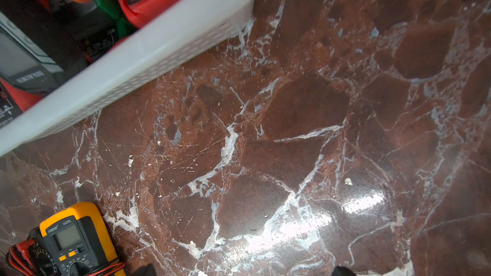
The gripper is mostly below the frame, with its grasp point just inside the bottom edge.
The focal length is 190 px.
jaw alignment to the white perforated basket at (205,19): left: 15 mm and up: 102 mm
jaw alignment to the black multimeter at (26,49): left: 122 mm and up: 94 mm
Euclidean distance to the yellow-cased multimeter at (77,242) from fingertips: 267 mm
